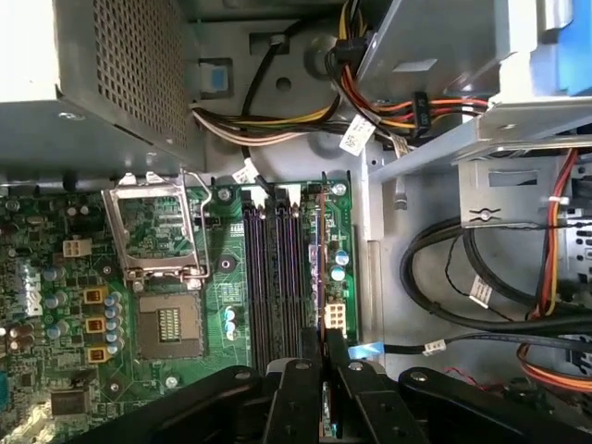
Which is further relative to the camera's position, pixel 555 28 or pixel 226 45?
pixel 226 45

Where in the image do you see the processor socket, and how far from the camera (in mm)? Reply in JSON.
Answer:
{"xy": [167, 278], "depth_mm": 227}

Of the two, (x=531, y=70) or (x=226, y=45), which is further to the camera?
(x=226, y=45)

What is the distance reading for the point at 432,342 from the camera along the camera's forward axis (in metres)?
0.23

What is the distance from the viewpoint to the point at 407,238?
0.809ft

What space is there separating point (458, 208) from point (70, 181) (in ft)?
0.83

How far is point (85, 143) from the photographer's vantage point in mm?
134

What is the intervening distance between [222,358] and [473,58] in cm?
21.6

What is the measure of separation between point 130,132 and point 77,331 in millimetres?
164

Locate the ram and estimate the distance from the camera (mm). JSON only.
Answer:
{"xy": [314, 268], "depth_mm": 227}

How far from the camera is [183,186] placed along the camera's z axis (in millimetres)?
202

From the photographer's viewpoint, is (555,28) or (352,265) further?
(352,265)

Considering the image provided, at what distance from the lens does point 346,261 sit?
223mm

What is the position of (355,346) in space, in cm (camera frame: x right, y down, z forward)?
(3.6, 7.4, 22.4)

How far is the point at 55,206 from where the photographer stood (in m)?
0.23

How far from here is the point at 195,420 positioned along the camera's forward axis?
8.9 cm

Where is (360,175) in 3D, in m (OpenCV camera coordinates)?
(0.041, -0.033, 0.239)

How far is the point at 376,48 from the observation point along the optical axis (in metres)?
0.15

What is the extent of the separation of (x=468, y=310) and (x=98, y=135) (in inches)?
9.28
